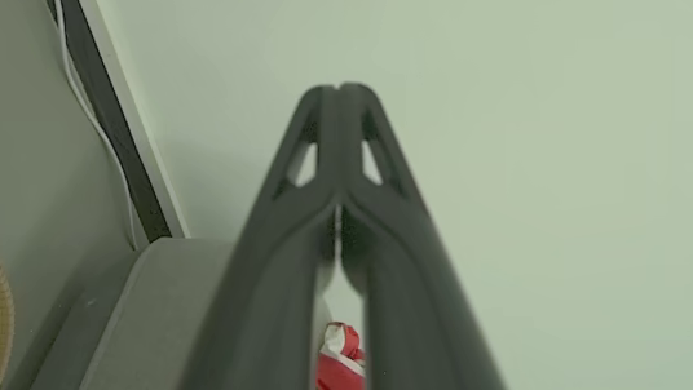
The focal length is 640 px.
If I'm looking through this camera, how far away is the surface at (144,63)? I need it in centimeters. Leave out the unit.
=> 70.2
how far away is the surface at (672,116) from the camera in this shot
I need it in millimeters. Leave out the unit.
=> 656
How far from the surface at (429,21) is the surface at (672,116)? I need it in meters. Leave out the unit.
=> 0.265
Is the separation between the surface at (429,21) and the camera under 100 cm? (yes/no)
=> Yes.
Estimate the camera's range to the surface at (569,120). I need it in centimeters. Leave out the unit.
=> 67.9
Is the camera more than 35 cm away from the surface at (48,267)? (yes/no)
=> Yes.
